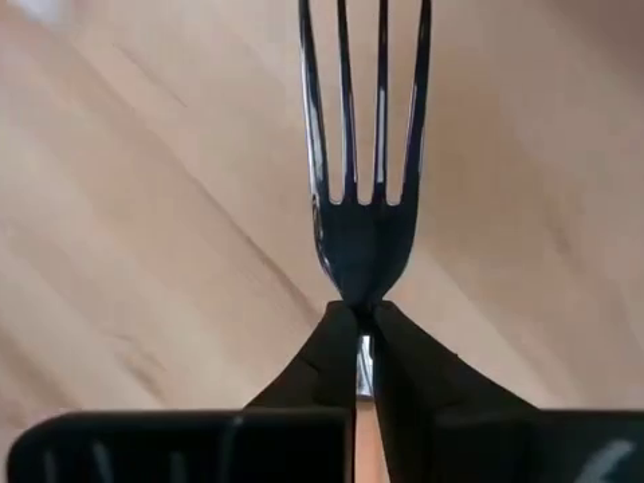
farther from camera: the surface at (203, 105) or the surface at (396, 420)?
The surface at (203, 105) is further away.
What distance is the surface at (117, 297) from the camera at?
Approximately 188 mm.
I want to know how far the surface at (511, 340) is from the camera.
Its depth is about 149 mm.
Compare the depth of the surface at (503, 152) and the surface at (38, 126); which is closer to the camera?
The surface at (503, 152) is nearer the lens.
